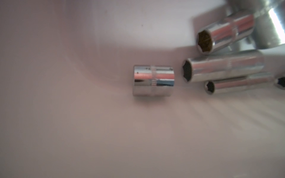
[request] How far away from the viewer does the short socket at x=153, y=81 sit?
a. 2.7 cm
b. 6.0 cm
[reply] b
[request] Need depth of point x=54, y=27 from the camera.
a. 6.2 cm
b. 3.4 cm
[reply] a
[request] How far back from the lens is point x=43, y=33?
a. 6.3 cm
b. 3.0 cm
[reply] a
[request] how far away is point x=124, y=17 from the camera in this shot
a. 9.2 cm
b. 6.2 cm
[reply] b
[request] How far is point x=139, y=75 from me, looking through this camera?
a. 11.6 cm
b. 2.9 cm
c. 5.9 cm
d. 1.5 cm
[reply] c
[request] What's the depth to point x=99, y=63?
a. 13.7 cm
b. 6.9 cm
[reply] b
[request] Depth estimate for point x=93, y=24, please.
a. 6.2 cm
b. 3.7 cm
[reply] a
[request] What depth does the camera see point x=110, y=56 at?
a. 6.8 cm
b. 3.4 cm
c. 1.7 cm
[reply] a
